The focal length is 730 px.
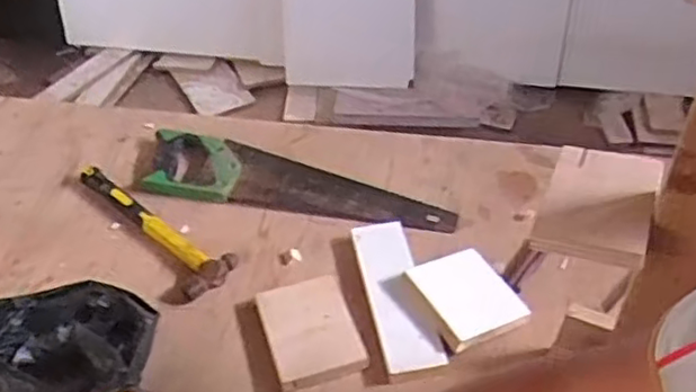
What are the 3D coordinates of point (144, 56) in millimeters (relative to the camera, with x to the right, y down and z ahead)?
(-706, -483, 2519)

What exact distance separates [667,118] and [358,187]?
1.512 m

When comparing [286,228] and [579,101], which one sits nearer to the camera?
[286,228]

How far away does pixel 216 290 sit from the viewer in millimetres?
849

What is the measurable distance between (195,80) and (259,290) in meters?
1.662

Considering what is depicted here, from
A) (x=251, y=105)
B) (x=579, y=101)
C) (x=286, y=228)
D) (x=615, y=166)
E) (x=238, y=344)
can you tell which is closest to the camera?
(x=615, y=166)

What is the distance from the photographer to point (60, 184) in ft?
3.265

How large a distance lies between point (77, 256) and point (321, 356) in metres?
0.349

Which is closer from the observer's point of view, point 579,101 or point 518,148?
point 518,148

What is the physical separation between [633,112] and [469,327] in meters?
1.613

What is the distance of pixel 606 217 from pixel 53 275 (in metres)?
0.648

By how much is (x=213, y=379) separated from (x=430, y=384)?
22.7 centimetres

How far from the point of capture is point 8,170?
1.017 meters

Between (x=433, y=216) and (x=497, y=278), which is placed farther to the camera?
(x=433, y=216)

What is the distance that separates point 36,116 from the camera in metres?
1.094

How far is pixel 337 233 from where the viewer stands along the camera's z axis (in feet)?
2.980

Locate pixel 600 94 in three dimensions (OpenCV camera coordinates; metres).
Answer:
(0.775, -0.312, 2.223)

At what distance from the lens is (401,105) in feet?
7.314

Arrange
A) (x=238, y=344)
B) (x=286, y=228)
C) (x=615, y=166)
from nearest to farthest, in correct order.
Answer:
1. (x=615, y=166)
2. (x=238, y=344)
3. (x=286, y=228)

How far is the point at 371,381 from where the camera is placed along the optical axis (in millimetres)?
755

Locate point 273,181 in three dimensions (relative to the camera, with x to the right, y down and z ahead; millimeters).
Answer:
(-100, -19, 970)

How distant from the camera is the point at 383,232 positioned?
88.6cm

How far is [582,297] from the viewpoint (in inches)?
31.46
